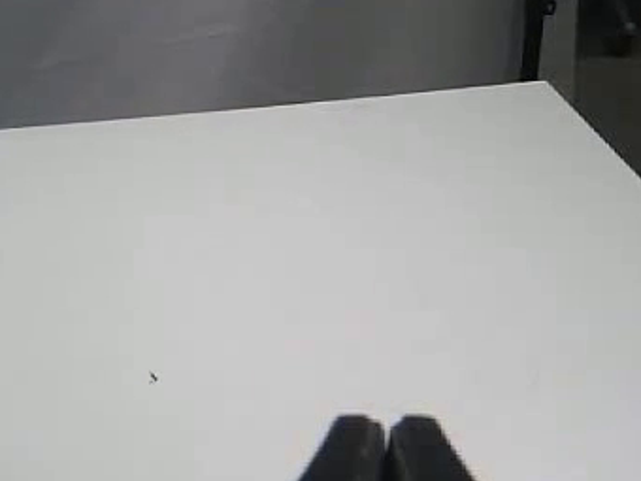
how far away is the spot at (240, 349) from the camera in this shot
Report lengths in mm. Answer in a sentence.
The range from the camera to the spot at (240, 349) is 440 mm.
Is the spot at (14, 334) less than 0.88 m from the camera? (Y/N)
Y
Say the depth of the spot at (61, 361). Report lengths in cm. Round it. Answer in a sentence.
In this image, the depth of the spot at (61, 361) is roughly 44 cm.
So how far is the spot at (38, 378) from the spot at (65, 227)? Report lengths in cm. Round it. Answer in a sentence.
The direct distance between the spot at (38, 378) and the spot at (65, 227) works out to 14 cm.
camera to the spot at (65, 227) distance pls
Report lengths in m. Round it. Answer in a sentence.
The camera sees the spot at (65, 227) at a depth of 0.55 m.
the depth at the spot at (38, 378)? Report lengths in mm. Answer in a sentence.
The camera sees the spot at (38, 378) at a depth of 431 mm.
